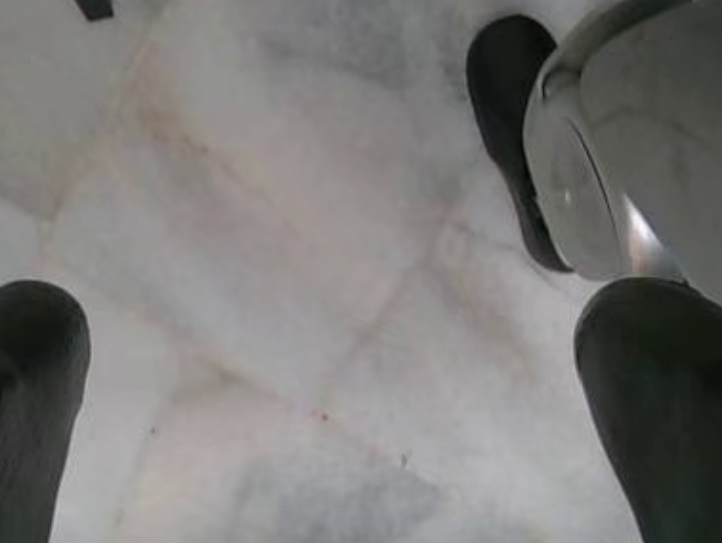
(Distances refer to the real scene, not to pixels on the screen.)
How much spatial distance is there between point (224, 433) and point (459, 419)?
19.1 cm

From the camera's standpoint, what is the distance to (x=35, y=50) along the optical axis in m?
0.555

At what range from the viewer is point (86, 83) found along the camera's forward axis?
1.843 feet

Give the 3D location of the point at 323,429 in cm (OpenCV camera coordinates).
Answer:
(-3.0, 12.9, 62.4)

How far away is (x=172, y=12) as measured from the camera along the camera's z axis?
1.805 ft

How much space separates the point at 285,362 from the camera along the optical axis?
61.2 cm

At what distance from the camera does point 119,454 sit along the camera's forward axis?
2.068 ft

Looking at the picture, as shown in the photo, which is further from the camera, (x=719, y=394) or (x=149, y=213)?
(x=149, y=213)

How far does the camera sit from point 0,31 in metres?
0.552

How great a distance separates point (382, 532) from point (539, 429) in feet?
0.510

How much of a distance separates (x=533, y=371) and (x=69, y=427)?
1.804 feet

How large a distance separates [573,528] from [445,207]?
0.939 ft

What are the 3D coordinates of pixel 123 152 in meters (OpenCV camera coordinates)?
(-0.181, -0.091, 0.574)

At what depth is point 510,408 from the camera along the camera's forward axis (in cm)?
62.0

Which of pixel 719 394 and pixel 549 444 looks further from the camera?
pixel 549 444

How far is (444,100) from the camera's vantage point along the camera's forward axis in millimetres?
567

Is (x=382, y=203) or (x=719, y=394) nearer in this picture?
(x=719, y=394)

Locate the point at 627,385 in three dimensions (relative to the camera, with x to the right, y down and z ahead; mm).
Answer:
(31, 13, 92)

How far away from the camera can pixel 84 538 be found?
64.9 centimetres

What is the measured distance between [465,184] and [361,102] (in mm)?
97

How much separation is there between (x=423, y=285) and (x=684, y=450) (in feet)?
1.706
